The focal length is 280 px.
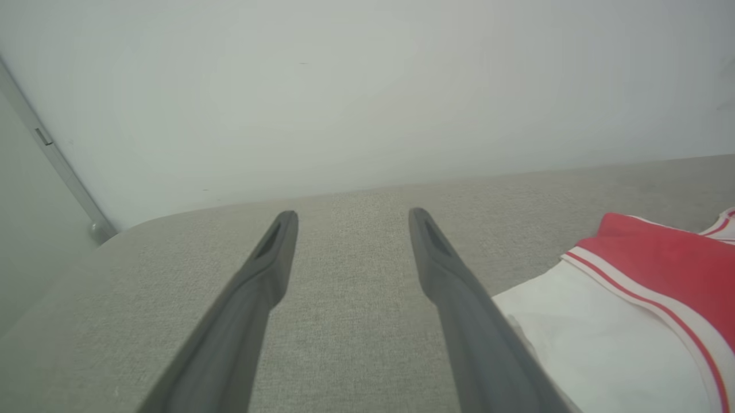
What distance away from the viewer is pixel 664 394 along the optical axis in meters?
0.150

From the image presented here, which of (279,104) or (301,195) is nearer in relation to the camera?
(279,104)

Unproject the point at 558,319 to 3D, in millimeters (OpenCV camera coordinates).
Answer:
(139, 88, 199)

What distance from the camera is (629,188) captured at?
1.105 ft

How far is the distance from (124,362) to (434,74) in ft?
1.824

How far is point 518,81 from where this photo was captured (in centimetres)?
51.3

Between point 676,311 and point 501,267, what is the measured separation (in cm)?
11.3

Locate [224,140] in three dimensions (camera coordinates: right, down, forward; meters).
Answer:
(-0.286, -0.117, 0.563)

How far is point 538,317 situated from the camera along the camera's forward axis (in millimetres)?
202

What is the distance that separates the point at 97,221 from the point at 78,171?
0.123m

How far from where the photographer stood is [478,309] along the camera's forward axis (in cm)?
6.4

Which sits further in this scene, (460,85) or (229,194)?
(229,194)

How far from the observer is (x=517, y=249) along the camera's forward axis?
262 millimetres

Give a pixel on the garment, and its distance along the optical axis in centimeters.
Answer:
[642,286], 19.0 centimeters

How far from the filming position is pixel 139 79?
1.636ft

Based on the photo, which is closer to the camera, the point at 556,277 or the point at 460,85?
the point at 556,277

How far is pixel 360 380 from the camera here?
18.0 cm

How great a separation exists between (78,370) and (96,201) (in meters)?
0.605
